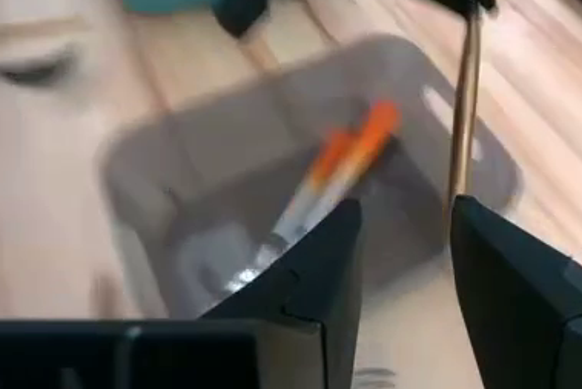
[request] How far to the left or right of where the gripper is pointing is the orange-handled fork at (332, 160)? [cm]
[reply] 3.4 left
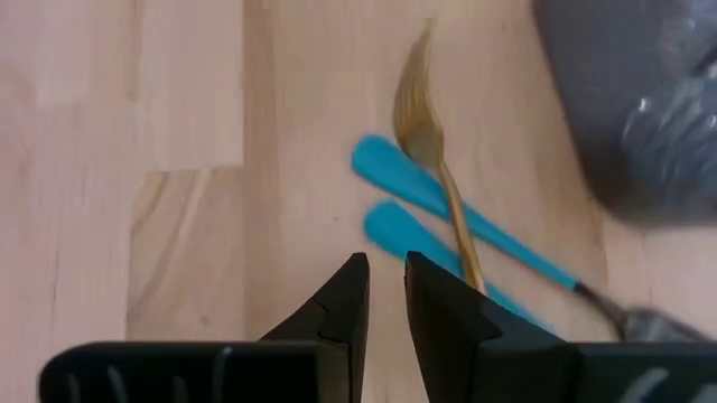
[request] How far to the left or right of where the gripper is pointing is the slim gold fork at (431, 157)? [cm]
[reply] 2.0 right
